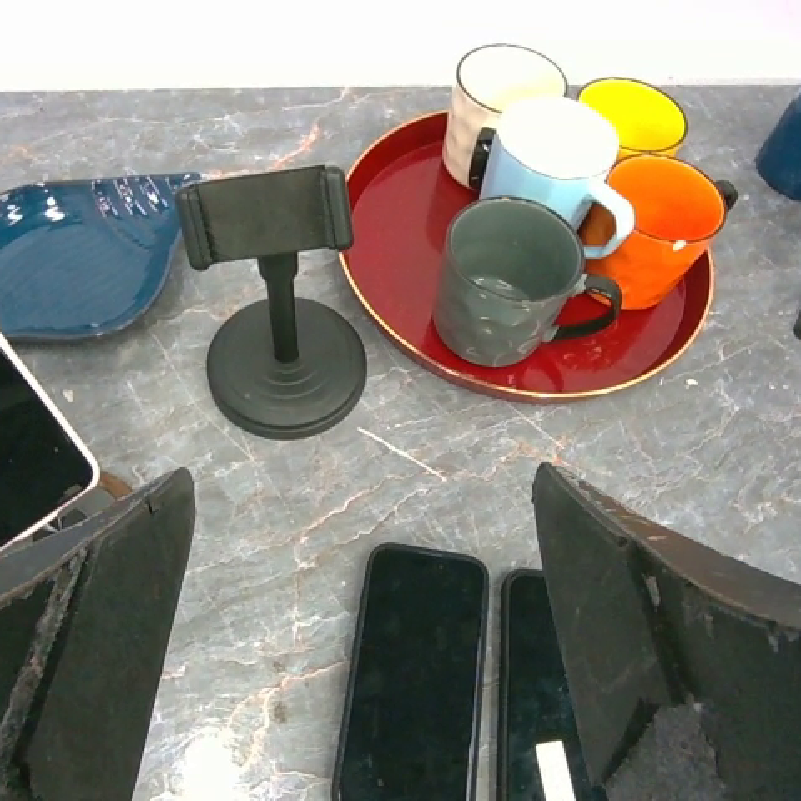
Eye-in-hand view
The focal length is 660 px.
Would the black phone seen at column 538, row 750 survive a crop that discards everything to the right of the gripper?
no
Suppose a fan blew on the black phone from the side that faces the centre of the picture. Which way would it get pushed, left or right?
right
